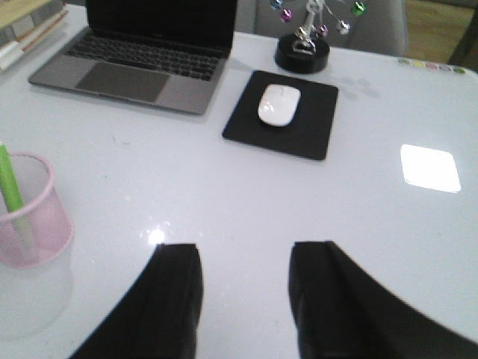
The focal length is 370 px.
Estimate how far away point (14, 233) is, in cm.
35.2
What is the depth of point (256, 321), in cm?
38.2
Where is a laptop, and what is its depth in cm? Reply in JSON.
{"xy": [157, 52], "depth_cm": 69.9}
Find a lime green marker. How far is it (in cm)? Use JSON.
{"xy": [12, 194], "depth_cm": 37.4}
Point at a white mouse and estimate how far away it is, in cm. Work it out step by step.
Position in the image: (278, 105)
Endpoints: (261, 99), (295, 110)
Span in pixels = sqrt((295 - 261)^2 + (110 - 99)^2) = 36 px
Real span: about 5.8 cm
Distance = focal length * real span / span in pixels = 370 * 5.8 / 36 = 59.6 cm
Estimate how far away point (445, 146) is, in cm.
59.2
